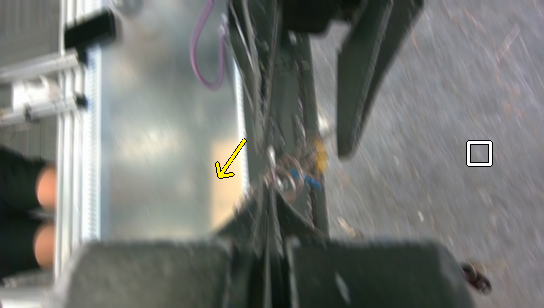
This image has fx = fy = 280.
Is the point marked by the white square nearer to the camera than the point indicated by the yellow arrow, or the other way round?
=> the point marked by the white square
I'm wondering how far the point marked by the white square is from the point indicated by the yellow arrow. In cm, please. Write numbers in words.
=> forty-five centimetres
